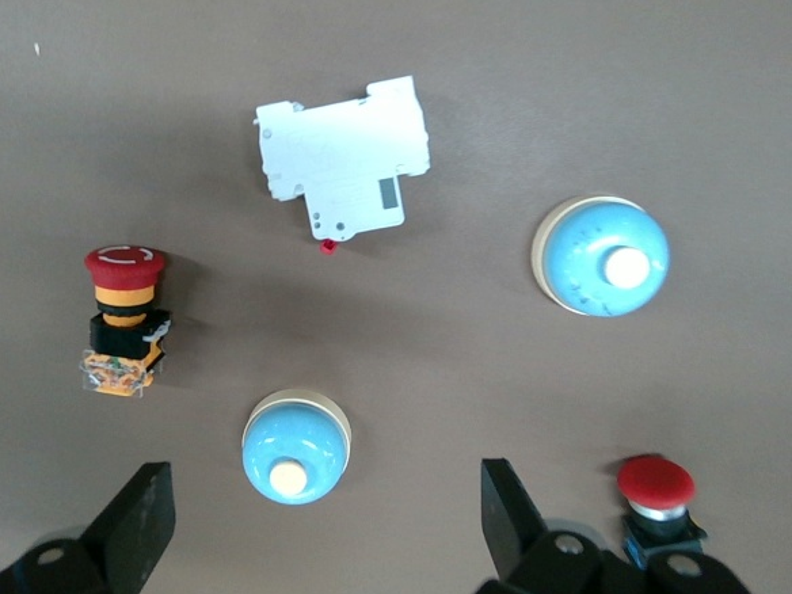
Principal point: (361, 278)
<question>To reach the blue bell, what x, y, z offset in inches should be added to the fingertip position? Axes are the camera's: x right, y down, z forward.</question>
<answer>-1.0, 1.2, 4.6</answer>
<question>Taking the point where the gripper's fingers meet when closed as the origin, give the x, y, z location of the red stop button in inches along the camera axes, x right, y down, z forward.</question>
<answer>-4.5, -1.5, 4.3</answer>
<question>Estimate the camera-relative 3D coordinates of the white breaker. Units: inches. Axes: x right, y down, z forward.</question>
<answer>-0.3, -2.2, 9.6</answer>
